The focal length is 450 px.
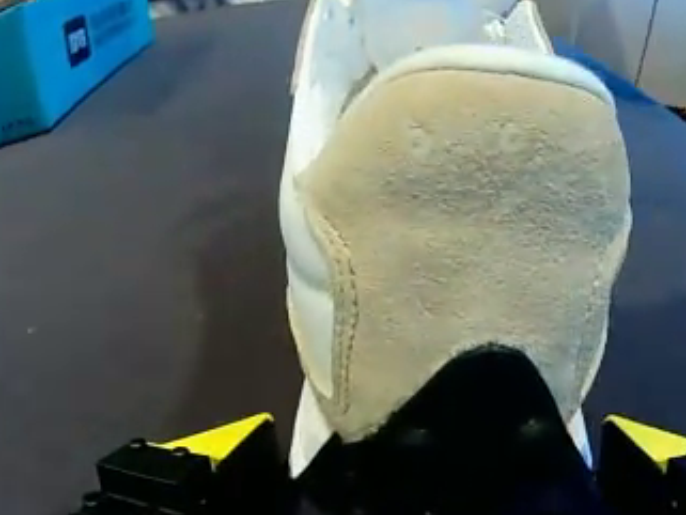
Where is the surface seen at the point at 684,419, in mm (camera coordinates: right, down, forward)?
(124, 63, 125)

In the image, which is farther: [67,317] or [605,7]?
[605,7]

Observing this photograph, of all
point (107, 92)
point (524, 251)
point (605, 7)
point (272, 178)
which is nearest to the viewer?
point (524, 251)

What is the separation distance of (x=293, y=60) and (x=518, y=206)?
1.564 feet

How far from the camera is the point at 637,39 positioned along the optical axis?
1836 mm

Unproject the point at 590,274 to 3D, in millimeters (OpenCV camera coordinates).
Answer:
(36, 3, 60)

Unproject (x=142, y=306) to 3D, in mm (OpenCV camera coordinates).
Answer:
(-95, 22, 197)

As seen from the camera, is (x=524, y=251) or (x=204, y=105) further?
(x=204, y=105)

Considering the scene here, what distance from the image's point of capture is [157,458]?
7.3 centimetres

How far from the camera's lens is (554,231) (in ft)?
0.19

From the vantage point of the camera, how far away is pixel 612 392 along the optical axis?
0.462ft

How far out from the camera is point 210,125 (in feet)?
1.14

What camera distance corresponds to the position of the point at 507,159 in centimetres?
5.4

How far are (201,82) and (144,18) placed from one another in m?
0.32

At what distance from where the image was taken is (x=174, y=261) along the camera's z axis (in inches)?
8.67

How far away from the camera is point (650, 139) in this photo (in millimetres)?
298

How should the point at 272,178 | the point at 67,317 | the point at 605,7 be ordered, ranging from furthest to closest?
1. the point at 605,7
2. the point at 272,178
3. the point at 67,317

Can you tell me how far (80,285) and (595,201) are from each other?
23.7cm

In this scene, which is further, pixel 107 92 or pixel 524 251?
pixel 107 92

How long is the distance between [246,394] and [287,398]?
16 millimetres

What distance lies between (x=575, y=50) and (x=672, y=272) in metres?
0.46

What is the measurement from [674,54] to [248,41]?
2.48m

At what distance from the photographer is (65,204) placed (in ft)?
0.90
